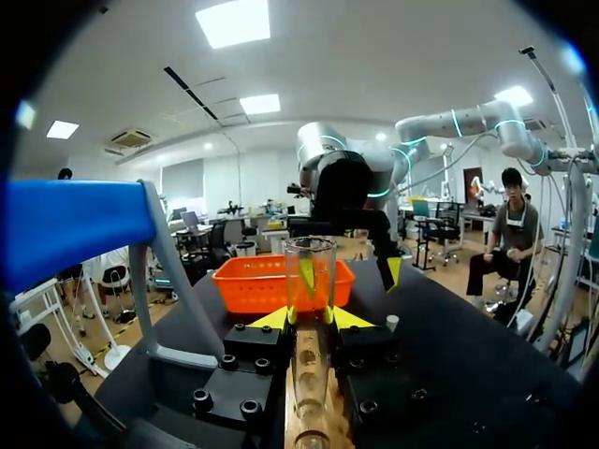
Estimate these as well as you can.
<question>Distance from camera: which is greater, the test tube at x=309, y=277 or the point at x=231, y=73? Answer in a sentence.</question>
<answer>When the test tube at x=309, y=277 and the point at x=231, y=73 are compared by camera distance, the farther is the point at x=231, y=73.</answer>
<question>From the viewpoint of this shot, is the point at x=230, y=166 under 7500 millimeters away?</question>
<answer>Yes</answer>
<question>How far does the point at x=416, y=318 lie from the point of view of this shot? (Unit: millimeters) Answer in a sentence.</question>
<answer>The depth of the point at x=416, y=318 is 318 millimeters.</answer>
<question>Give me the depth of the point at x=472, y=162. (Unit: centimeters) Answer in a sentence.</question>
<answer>The point at x=472, y=162 sits 434.5 centimeters from the camera.</answer>
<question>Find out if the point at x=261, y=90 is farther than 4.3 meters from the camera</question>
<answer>No</answer>
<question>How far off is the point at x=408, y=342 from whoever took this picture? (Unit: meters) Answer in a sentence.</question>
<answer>The depth of the point at x=408, y=342 is 0.258 meters.</answer>
